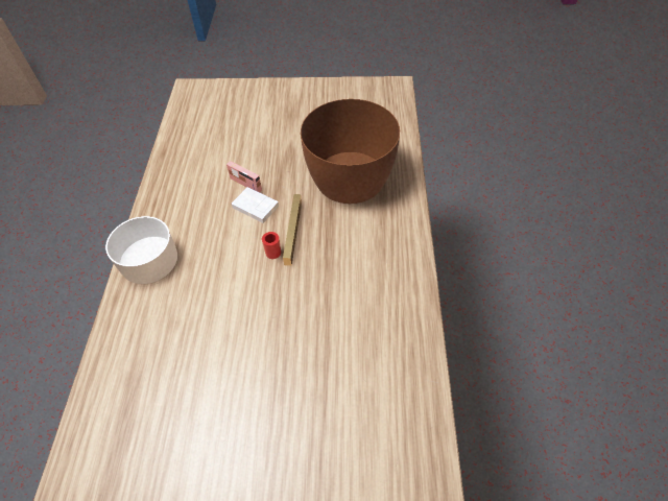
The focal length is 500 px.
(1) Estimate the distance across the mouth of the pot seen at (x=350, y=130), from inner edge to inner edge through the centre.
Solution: 181 mm
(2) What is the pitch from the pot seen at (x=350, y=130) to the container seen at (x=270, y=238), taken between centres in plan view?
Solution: 234 mm
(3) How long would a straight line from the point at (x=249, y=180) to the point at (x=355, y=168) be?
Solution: 231 mm
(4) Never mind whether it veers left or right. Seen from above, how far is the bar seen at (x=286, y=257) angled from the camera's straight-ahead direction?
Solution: 7 degrees
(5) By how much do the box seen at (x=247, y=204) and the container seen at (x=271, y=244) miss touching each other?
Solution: 59 mm
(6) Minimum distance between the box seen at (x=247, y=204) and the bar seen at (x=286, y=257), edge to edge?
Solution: 30 mm
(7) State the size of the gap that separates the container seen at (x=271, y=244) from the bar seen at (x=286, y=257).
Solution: 9 mm
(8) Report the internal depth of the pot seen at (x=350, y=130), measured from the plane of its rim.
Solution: 119 mm
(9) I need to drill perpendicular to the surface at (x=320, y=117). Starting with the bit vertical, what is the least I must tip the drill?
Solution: 87 degrees
